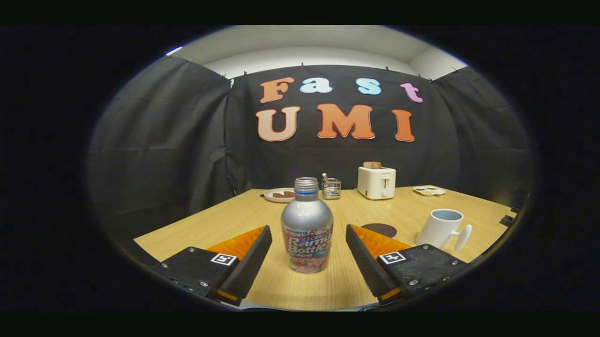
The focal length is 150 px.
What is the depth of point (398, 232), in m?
0.31
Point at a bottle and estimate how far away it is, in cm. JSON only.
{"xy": [307, 224], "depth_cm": 17.8}
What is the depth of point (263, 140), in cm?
110.9
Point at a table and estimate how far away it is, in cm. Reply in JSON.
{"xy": [262, 210], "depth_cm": 58.2}
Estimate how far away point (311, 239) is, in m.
0.18
